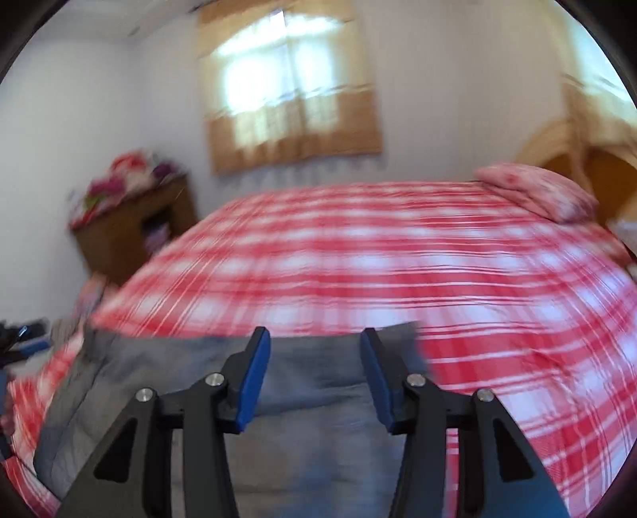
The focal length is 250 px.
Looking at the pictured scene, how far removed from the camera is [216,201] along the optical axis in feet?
6.834

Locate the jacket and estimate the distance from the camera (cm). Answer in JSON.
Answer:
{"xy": [311, 399], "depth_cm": 22.8}

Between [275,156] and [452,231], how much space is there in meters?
1.612

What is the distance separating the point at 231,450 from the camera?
0.591 ft

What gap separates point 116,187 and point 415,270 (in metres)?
1.922

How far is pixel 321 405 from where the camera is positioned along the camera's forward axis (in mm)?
223

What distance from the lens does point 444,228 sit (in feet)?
1.896

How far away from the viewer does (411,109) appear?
1499 mm

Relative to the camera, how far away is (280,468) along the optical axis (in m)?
0.164

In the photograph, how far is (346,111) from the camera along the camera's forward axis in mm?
1558

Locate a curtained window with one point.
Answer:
(287, 100)

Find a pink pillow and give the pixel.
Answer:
(538,191)

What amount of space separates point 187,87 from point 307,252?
86.65 inches

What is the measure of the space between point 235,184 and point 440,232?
73.62 inches

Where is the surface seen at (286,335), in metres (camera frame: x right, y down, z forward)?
(-0.036, 0.092, 0.338)

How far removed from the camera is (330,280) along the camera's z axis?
0.449 metres

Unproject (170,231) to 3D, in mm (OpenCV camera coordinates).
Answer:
(-1241, -353, 1875)

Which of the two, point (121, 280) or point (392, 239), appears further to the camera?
point (121, 280)

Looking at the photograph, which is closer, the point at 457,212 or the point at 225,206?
the point at 457,212
